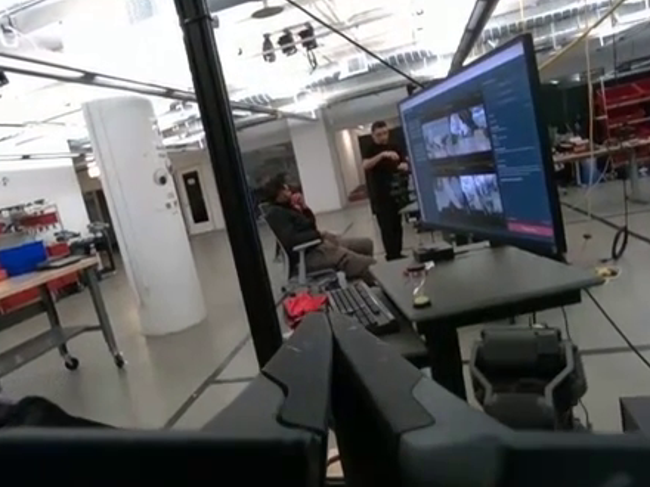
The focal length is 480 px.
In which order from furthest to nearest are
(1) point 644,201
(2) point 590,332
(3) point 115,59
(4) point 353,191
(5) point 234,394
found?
(1) point 644,201, (4) point 353,191, (3) point 115,59, (2) point 590,332, (5) point 234,394

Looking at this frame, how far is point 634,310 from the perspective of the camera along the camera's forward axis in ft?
11.752

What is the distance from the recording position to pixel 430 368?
1198mm

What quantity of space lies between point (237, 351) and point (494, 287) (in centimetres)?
285.1

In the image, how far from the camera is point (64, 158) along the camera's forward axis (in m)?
5.092

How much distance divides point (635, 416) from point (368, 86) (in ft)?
14.290

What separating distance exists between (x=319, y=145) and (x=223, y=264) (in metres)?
1.727

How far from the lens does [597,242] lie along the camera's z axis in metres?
5.223

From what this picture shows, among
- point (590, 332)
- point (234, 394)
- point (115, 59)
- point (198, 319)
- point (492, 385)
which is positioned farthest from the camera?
point (198, 319)

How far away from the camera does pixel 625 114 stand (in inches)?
230.79

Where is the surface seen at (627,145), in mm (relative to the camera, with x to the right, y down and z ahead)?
(3542, -1154, 5974)

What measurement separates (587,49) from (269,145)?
11.884 ft

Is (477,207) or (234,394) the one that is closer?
(477,207)

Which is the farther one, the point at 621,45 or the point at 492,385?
the point at 621,45

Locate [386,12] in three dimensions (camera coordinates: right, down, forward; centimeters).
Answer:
(61.3, -235.3, 498.7)

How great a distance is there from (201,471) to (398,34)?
18.577 ft

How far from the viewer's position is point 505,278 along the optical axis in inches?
51.86

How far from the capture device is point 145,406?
3115 millimetres

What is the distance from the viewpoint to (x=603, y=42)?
5.579 meters

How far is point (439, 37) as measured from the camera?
5227 mm

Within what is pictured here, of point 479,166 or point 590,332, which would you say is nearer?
point 479,166

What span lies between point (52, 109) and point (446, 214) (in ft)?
16.107

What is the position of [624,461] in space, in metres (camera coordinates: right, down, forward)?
(0.022, 0.016, 0.037)
